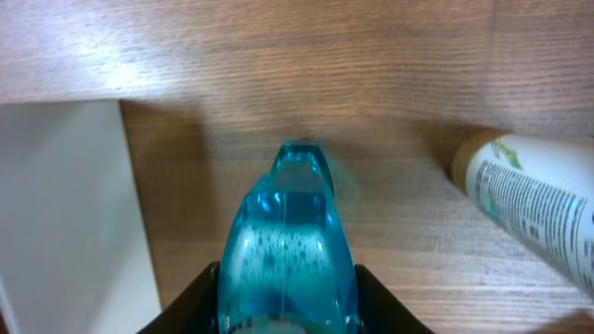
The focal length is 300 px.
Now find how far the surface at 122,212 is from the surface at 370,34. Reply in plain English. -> A straight line from the surface at 370,34 to the surface at 122,212 would be 20.1 cm long.
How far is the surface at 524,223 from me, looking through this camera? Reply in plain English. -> The estimated depth of the surface at 524,223 from the camera is 11.9 cm.
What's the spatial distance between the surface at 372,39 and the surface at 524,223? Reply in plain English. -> The 3D distance between the surface at 372,39 and the surface at 524,223 comes to 12.4 cm.
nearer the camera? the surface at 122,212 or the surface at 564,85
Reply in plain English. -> Of the surface at 122,212 and the surface at 564,85, the shallower in depth is the surface at 564,85.
